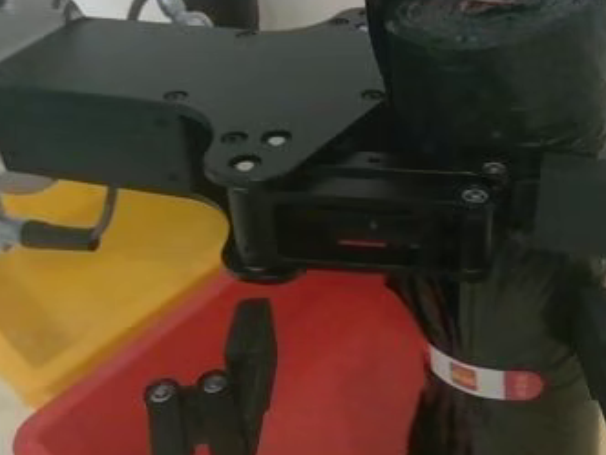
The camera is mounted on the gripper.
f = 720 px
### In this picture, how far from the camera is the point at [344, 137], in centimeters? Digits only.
13.9

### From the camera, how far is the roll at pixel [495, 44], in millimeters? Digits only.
116

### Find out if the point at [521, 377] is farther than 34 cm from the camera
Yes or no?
No.

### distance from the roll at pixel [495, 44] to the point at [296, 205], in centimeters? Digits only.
4.5

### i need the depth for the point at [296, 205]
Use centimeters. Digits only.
13.1

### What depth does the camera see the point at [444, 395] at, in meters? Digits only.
0.182

